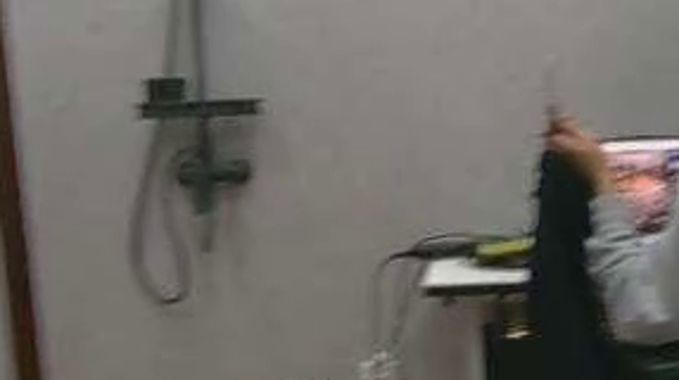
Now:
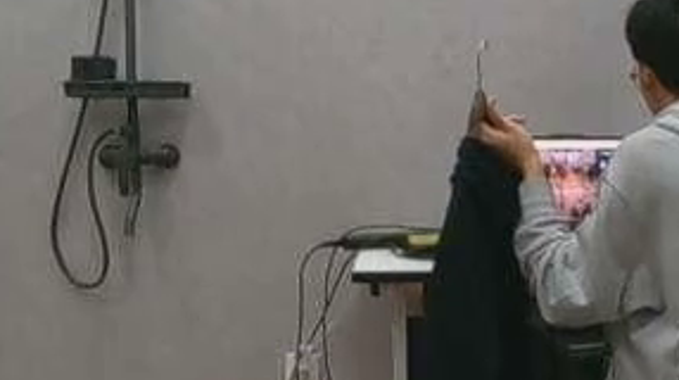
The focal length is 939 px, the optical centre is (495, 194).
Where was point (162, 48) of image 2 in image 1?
[231, 66]
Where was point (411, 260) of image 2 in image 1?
[484, 270]
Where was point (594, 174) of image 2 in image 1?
[666, 177]
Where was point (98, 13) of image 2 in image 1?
[167, 34]
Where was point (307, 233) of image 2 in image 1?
[381, 245]
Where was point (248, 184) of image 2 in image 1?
[319, 196]
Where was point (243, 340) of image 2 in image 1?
[321, 351]
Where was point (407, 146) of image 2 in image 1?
[475, 153]
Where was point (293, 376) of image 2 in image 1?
out of view
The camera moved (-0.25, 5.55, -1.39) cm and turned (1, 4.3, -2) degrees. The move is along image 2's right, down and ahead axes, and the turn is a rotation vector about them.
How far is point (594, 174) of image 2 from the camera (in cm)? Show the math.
In image 1: (666, 177)
Lens distortion: small
Corrected for the turn = (666, 177) rotated by (-1, -4.3, 2) degrees = (594, 198)
Parallax in y = 198 - 174 = 24 px
Pixels from centre = 198 - 194 = 4 px
Depth = (focal length * move down - pixels from centre * move ahead) / parallax = (939 * 5.55 - 4 * (-1.39)) / 24 = (5211.45 - (-5.56)) / 24 = 5217.01 / 24 = 217.4 cm
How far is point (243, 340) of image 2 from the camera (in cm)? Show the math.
In image 1: (321, 351)
Lens distortion: small
Corrected for the turn = (321, 351) rotated by (-1, -4.3, 2) degrees = (240, 363)
Parallax in y = 363 - 340 = 23 px
Pixels from centre = 363 - 194 = 169 px
Depth = (focal length * move down - pixels from centre * move ahead) / parallax = (939 * 5.55 - 169 * (-1.39)) / 23 = (5211.45 - (-234.91)) / 23 = 5446.36 / 23 = 236.8 cm
